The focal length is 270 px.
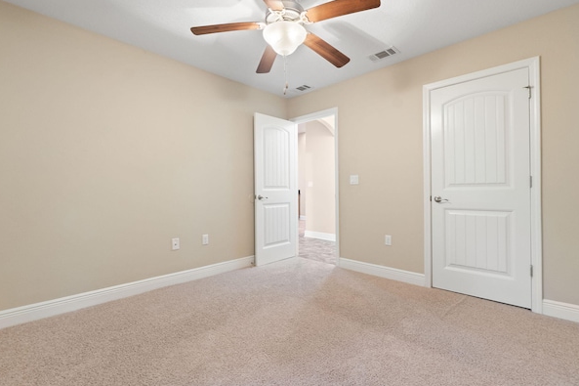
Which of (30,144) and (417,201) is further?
(417,201)

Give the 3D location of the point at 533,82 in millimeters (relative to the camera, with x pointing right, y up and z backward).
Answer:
(2006, 908, -2275)

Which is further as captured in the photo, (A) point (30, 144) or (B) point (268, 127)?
(B) point (268, 127)

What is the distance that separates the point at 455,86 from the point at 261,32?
192cm

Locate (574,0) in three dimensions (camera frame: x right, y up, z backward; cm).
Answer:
(211, 143, -205)

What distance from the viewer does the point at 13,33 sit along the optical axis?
2.01 metres

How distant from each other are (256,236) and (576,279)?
303 centimetres

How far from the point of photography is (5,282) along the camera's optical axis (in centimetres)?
197

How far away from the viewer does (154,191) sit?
278cm

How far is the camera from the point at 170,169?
291 centimetres

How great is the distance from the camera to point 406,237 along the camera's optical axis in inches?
119

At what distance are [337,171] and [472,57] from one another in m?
1.81

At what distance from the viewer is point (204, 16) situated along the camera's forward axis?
7.12 ft

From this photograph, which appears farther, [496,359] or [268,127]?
[268,127]

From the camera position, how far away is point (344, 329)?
197 cm

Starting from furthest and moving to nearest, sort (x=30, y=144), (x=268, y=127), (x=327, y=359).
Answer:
(x=268, y=127) → (x=30, y=144) → (x=327, y=359)

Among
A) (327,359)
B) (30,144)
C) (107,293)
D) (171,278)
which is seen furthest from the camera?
(171,278)

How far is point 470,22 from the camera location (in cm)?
232

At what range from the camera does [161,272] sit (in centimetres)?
284

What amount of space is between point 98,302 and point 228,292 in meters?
1.15

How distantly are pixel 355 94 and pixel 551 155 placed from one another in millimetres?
1987

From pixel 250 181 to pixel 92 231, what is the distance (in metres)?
1.87

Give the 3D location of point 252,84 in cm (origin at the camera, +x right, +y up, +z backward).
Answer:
(-50, 146, -365)
